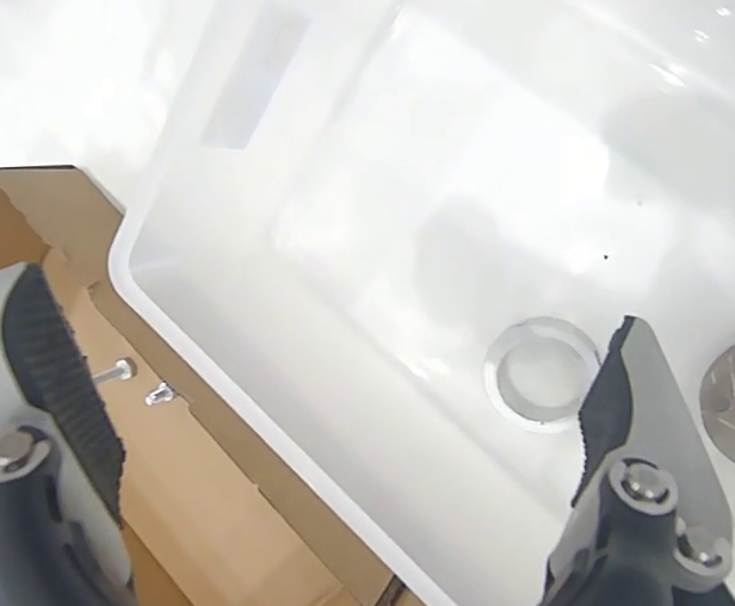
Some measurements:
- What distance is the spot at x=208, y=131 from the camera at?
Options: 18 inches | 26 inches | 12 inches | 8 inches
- 8 inches
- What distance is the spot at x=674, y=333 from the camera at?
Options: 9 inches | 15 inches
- 9 inches
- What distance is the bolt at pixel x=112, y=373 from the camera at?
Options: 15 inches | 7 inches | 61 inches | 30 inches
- 15 inches
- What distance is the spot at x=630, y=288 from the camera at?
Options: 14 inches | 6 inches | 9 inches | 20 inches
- 9 inches
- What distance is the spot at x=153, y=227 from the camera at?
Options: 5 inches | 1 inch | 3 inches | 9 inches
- 9 inches
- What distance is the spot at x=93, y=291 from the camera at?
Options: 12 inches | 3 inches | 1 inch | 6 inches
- 12 inches
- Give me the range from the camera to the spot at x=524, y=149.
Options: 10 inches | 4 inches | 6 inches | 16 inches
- 10 inches
